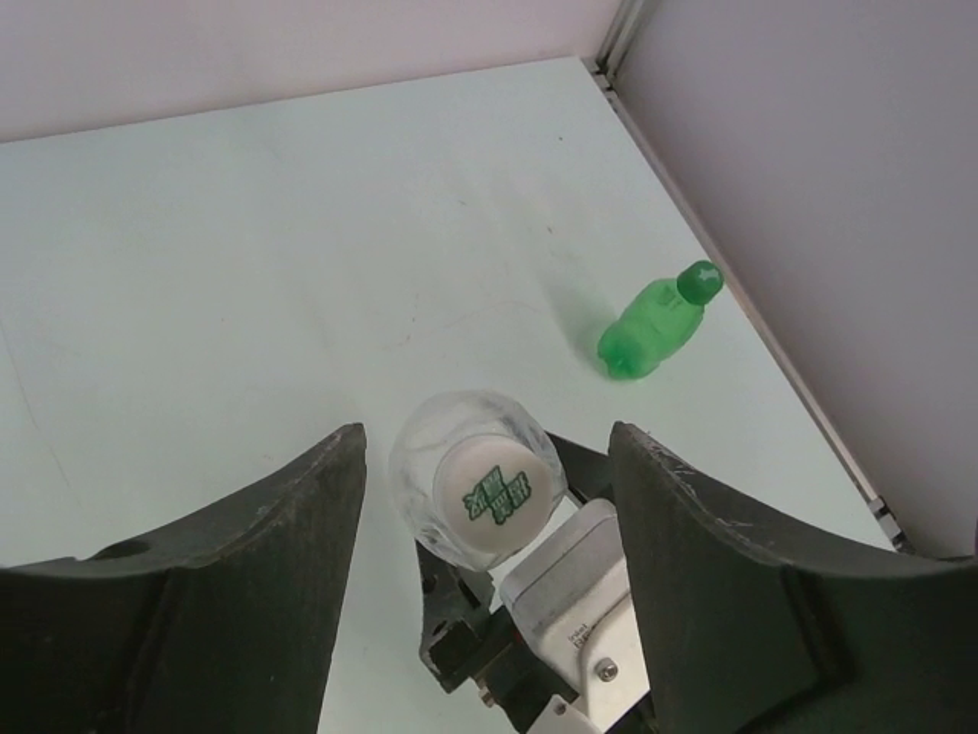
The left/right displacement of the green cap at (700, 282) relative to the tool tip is 0.16 metres to the right.
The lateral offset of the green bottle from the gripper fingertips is 0.15 metres to the right.
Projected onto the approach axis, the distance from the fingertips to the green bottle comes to 0.27 metres.
